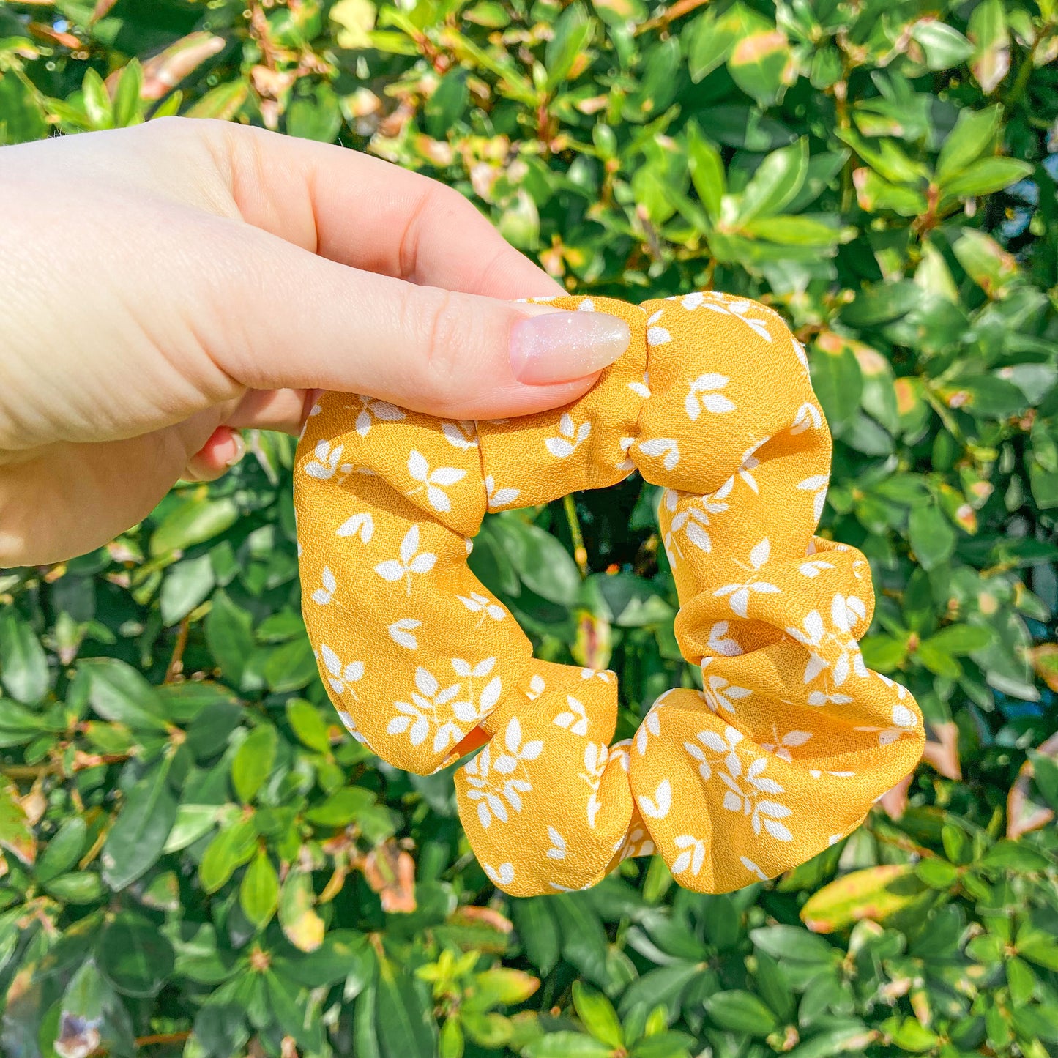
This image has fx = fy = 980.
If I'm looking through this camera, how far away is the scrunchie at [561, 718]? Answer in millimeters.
165
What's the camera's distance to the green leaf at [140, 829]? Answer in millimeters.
224
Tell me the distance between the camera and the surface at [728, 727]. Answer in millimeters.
159
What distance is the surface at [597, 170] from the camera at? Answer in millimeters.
228
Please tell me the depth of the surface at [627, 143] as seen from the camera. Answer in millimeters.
224
